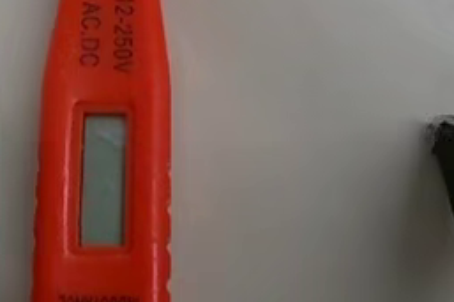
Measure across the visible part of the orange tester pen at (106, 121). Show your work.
Physical size ≈ 1.6 cm
Endpoints: (41, 121), (168, 121)
Size in pixels = 168 - 41 = 127 px
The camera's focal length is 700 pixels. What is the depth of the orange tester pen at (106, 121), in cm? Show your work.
Depth = focal length * physical size / size in pixels = 700 * 1.6 / 127 = 8.8 cm
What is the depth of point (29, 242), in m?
0.092
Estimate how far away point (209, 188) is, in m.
0.095
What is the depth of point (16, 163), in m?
0.094
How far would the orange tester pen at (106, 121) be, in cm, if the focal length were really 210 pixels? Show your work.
Depth = focal length * physical size / size in pixels = 210 * 1.6 / 127 = 2.6 cm
